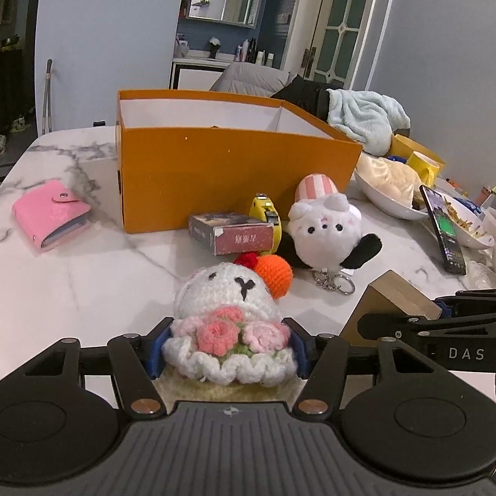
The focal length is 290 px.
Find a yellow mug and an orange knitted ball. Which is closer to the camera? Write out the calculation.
Yellow mug: at (422, 164), depth ~ 53.2 cm
Orange knitted ball: at (273, 269), depth ~ 23.8 cm
Depths: 23.8 < 53.2
Answer: orange knitted ball
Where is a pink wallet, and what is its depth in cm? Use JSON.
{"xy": [49, 212], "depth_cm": 26.8}
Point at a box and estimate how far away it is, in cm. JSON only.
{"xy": [193, 152], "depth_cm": 25.6}
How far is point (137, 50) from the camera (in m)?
1.36
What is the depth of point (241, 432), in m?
0.05
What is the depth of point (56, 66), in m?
1.22
